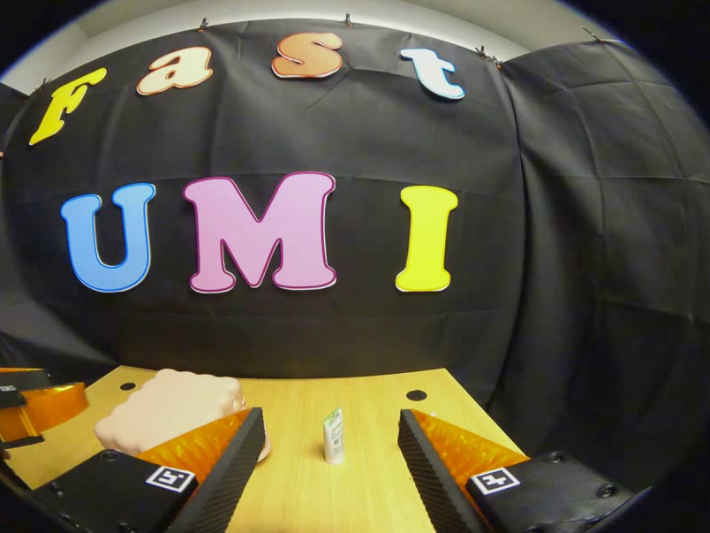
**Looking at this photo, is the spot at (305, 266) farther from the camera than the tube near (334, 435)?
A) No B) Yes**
B)

